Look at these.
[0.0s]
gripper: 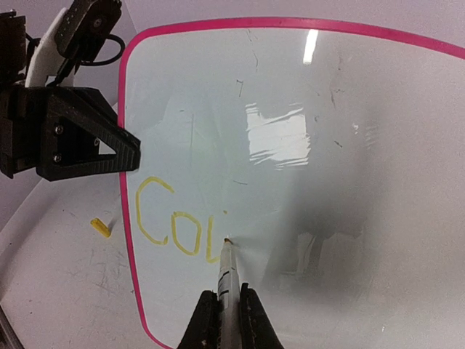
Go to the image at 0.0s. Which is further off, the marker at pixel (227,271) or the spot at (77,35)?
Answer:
spot at (77,35)
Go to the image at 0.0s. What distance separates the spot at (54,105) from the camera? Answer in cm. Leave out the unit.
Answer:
13.7
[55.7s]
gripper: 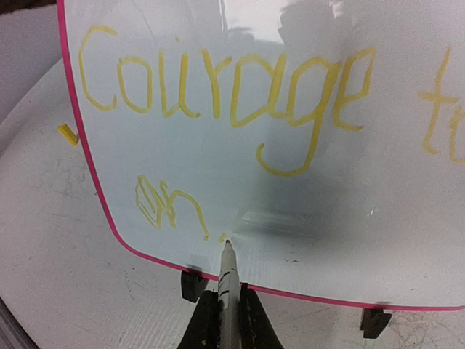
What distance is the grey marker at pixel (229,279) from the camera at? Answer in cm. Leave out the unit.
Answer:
9.8
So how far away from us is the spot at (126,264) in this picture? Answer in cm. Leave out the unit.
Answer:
23.0
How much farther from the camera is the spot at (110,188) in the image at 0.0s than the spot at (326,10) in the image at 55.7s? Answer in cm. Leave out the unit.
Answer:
35.7
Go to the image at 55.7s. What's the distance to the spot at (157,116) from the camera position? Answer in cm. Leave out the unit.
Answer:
12.3
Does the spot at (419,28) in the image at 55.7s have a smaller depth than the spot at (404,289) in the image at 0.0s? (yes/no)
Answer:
Yes.
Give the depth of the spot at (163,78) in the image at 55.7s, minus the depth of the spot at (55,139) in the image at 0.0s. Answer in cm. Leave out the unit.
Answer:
-3.5
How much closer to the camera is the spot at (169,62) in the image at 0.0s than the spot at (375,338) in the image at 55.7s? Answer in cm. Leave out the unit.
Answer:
2.5
